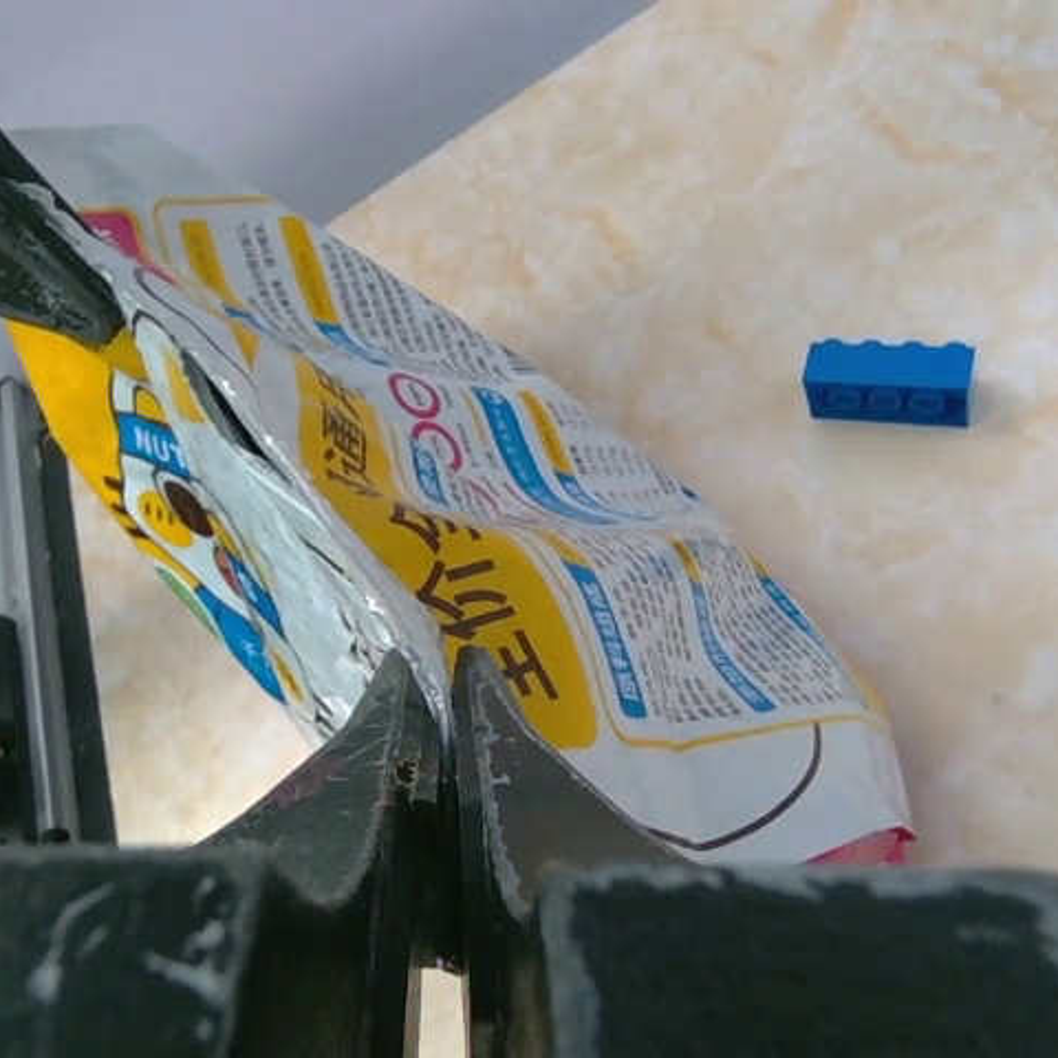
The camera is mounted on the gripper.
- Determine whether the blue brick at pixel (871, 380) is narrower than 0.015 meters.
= No.
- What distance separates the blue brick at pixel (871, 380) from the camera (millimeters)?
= 388
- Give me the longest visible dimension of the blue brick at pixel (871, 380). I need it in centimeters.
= 6.3
